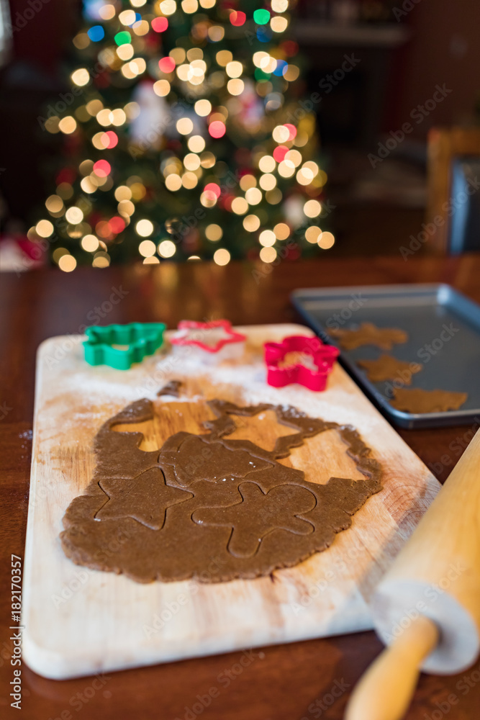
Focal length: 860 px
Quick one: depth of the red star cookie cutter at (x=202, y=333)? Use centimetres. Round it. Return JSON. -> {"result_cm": 93}
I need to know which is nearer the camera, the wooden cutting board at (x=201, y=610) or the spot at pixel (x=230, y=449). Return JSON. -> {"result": "wooden cutting board at (x=201, y=610)"}
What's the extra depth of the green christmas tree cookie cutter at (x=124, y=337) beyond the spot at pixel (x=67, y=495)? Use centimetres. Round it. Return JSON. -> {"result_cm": 23}
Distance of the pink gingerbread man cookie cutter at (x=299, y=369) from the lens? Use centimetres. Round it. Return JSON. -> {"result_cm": 84}
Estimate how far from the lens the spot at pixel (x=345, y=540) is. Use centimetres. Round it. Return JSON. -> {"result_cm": 65}
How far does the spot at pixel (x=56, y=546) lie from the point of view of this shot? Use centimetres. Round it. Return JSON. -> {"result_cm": 63}
